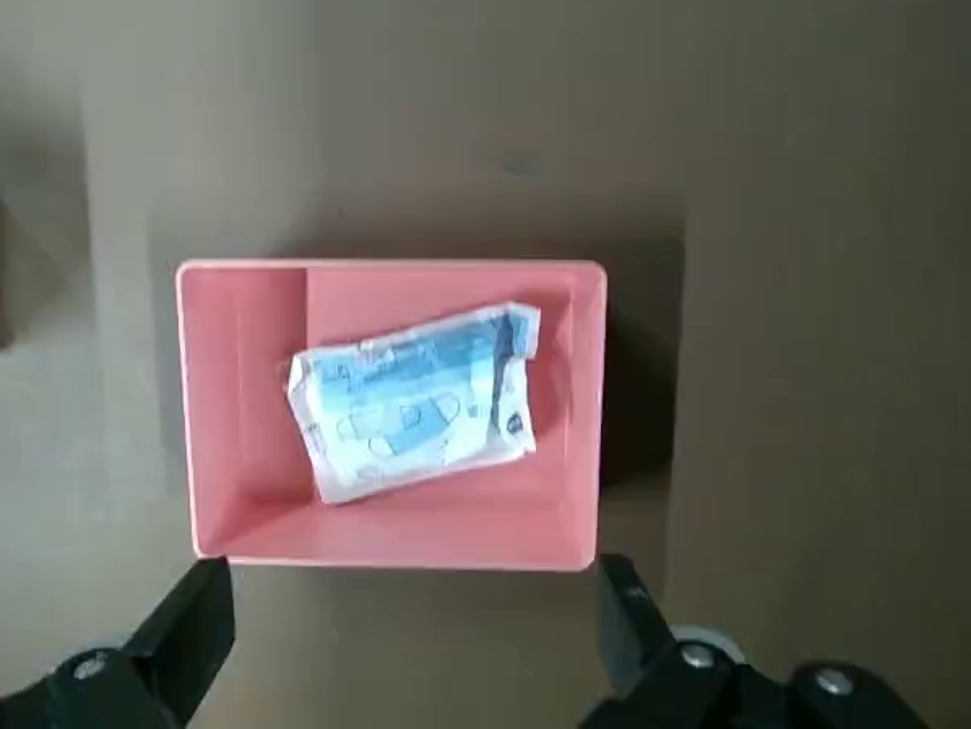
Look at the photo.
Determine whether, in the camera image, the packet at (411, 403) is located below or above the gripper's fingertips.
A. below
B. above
B.
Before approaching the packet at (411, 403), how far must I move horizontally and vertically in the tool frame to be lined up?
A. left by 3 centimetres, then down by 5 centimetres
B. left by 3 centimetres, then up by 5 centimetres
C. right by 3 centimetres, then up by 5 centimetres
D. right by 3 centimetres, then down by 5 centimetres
A.
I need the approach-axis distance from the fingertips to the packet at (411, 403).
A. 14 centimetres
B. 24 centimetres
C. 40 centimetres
C.
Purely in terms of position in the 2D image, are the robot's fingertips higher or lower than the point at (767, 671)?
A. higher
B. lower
A.
